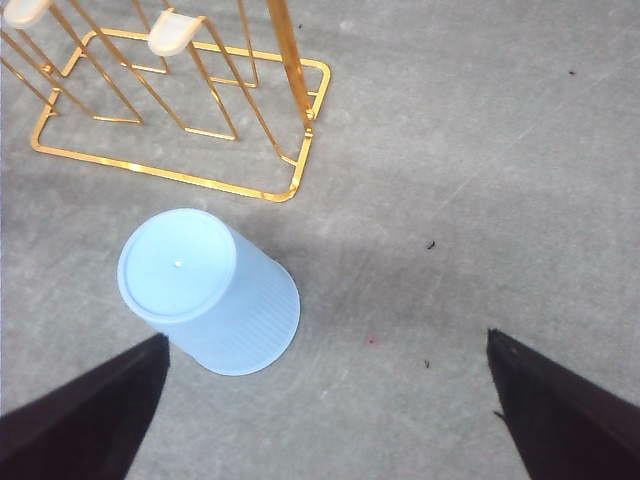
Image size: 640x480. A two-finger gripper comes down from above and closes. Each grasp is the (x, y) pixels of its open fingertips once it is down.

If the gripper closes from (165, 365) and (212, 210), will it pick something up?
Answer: Yes

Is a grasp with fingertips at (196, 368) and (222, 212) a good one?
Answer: Yes

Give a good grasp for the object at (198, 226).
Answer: [[161, 355], [261, 229]]

